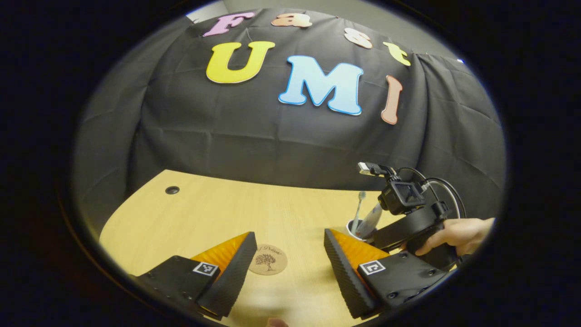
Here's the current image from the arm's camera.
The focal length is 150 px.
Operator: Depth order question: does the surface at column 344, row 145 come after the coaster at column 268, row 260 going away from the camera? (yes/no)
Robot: Yes.
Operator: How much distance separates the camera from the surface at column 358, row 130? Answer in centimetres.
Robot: 66.5 cm.
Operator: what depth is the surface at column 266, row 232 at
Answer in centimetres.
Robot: 34.7 cm.
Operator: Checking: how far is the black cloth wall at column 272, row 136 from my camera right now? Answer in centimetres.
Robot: 65.4 cm.
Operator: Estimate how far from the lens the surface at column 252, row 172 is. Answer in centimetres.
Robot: 69.8 cm.
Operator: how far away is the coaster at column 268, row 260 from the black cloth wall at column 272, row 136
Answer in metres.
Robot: 0.559 m.
